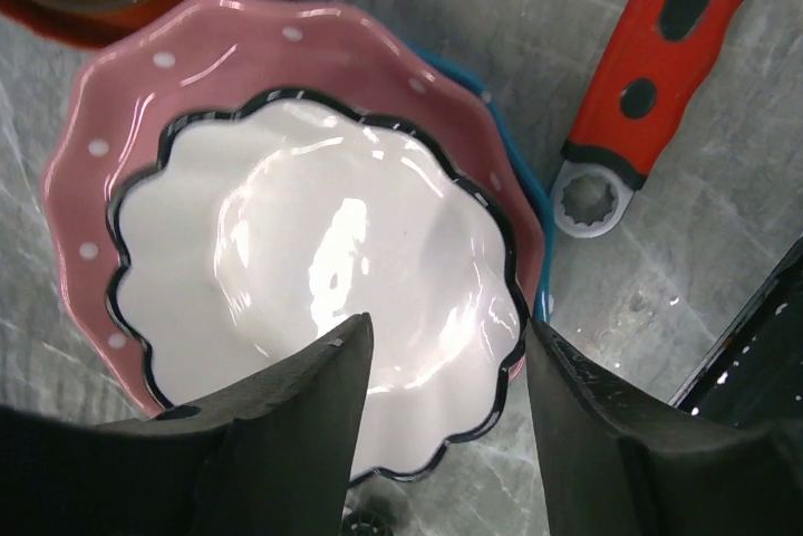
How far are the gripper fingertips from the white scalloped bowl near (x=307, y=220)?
The white scalloped bowl near (x=307, y=220) is located 6.7 centimeters from the end effector's fingertips.

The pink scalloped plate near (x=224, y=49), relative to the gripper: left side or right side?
With respect to the fingers, the pink scalloped plate near (x=224, y=49) is located on the left.

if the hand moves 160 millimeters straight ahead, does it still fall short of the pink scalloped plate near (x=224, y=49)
nope

